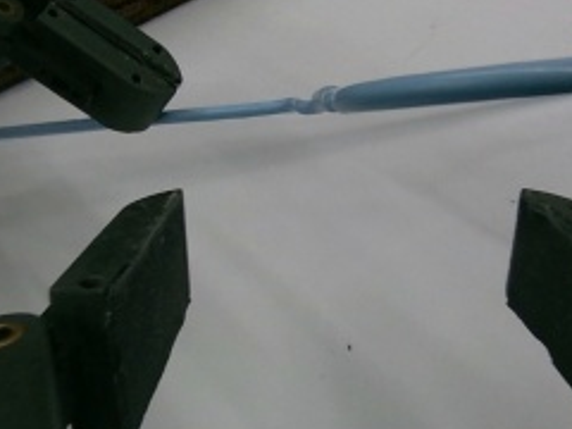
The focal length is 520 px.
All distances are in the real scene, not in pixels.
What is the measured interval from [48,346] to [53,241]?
186 millimetres

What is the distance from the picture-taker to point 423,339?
17.9 centimetres

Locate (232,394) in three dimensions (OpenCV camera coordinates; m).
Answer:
(-0.018, 0.060, 0.177)

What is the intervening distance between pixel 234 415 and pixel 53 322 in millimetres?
115

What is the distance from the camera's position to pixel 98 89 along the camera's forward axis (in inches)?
5.70

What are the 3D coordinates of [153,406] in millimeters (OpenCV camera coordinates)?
(-44, 64, 178)

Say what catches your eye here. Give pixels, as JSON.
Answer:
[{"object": "hanger", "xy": [515, 79]}]

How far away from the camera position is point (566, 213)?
0.089 meters

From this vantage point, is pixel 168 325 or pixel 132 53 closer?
pixel 168 325

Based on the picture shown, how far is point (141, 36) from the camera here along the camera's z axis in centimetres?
15.2

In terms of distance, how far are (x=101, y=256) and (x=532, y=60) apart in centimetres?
24.3

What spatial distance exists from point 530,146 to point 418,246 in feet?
0.259

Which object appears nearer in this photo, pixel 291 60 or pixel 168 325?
pixel 168 325

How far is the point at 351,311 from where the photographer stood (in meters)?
0.191

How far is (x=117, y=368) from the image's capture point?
0.233ft

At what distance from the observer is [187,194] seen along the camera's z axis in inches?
9.65

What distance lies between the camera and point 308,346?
184 mm

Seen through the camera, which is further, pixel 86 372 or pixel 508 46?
pixel 508 46
